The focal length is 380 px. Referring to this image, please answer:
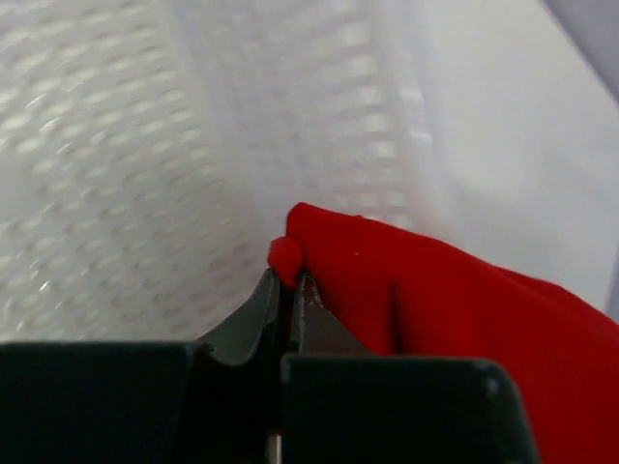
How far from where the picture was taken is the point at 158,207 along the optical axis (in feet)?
0.608

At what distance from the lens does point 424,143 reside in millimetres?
288

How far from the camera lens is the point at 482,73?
317 millimetres

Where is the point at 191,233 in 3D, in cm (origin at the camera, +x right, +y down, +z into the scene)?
(-6.1, -0.1, 19.7)

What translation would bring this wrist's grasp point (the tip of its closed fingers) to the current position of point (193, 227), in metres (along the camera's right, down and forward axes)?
(-0.054, -0.021, 0.048)

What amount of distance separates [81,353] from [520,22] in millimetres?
423

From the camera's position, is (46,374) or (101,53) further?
(101,53)

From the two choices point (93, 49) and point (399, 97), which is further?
point (399, 97)

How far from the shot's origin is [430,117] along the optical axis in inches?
11.33

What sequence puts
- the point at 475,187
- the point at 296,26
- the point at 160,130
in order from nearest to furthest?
the point at 160,130
the point at 296,26
the point at 475,187

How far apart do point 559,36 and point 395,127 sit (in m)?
0.258

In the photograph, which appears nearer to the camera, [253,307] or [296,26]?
[253,307]

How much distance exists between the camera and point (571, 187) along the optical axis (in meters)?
0.449

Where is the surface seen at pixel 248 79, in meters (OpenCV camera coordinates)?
(-0.032, -0.083, 0.201)

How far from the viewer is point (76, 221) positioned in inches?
6.57

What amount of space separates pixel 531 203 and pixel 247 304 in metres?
0.389

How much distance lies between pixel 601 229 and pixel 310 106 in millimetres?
509

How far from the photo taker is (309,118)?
0.227 metres

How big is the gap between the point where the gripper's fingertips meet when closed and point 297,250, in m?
0.012

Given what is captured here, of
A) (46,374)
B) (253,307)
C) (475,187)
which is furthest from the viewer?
(475,187)

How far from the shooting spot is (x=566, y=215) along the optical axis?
1.479ft

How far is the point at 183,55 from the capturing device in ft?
0.594

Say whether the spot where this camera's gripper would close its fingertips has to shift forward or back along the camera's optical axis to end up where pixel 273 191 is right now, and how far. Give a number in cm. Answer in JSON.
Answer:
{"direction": "forward", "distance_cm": 7.1}

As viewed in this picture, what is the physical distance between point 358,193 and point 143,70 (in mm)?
147

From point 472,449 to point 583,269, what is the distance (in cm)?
59.9

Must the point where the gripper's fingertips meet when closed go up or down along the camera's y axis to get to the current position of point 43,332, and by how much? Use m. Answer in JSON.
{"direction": "down", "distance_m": 0.026}

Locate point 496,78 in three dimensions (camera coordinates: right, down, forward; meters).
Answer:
(0.166, -0.137, 0.329)
